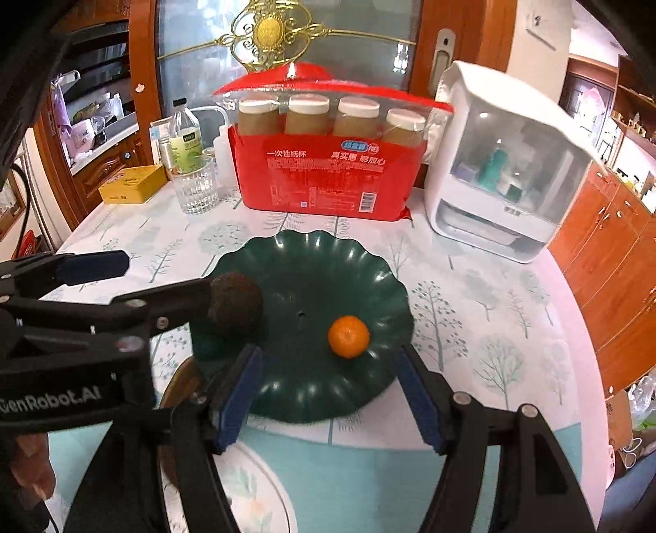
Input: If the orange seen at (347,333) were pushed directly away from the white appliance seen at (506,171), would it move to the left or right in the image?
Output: Left.
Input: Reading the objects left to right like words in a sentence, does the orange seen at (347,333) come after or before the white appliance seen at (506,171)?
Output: Before.
